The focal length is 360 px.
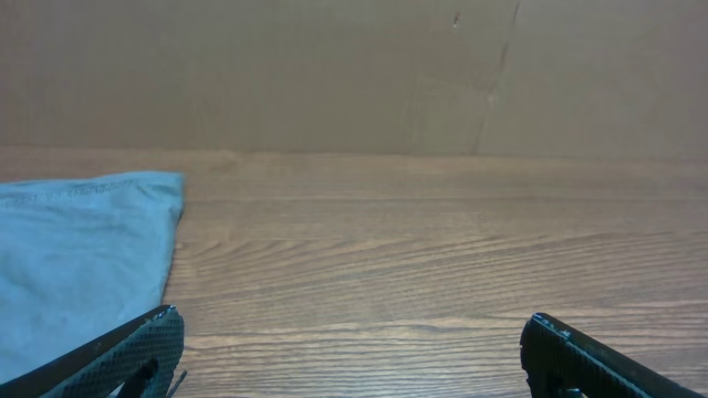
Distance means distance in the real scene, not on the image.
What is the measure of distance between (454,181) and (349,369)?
37.5 cm

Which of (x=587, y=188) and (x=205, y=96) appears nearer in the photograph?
(x=205, y=96)

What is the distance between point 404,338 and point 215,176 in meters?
0.35

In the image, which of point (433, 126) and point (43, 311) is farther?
point (433, 126)

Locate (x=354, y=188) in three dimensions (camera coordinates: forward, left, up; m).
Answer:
(0.520, 0.001, 0.017)

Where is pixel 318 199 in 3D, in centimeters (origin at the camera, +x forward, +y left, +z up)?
(48.2, 5.0, 0.1)

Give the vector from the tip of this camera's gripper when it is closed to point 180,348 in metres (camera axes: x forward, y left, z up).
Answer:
(0.001, 0.046, -0.007)

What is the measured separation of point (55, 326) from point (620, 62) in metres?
0.84

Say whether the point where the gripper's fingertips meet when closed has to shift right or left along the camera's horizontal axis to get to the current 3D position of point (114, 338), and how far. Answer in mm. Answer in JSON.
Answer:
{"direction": "left", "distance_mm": 48}

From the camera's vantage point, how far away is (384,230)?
434 millimetres

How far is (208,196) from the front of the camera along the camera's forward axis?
1.521 feet

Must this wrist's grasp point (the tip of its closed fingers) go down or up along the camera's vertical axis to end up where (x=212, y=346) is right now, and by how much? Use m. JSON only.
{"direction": "down", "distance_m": 0.079}

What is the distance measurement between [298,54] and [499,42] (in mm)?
319

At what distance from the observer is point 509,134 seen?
0.66 metres

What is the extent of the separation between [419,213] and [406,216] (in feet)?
0.07

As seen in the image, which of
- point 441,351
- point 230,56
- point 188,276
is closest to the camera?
point 441,351

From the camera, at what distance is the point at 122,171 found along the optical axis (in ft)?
1.63

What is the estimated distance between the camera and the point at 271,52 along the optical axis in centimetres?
52.0

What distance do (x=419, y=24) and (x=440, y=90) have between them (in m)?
0.11

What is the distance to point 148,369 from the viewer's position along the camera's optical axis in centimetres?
8.1

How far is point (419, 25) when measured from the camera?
534mm

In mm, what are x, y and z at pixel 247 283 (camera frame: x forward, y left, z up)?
(336, 101, -78)

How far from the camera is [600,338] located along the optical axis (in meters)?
0.32

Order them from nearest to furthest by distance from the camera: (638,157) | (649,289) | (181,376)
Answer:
(181,376)
(649,289)
(638,157)

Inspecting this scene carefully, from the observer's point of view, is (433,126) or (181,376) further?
(433,126)

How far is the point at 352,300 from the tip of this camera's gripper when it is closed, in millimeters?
242

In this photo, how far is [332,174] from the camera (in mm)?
552
